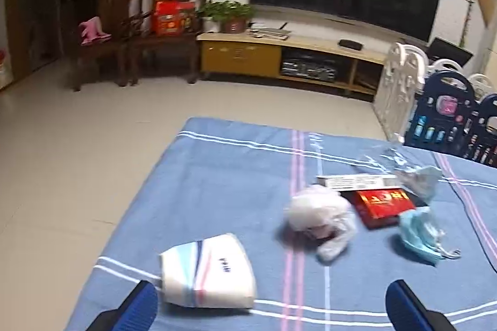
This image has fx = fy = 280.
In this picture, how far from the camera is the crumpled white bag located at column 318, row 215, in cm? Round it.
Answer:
31 centimeters
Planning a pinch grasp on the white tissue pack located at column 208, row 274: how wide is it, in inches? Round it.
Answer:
3 inches
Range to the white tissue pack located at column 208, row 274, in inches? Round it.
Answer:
10 inches
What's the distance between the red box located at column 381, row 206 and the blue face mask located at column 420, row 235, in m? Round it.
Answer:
0.07 meters
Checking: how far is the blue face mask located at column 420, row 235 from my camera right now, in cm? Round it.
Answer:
33 centimeters
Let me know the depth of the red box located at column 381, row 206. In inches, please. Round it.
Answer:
15 inches
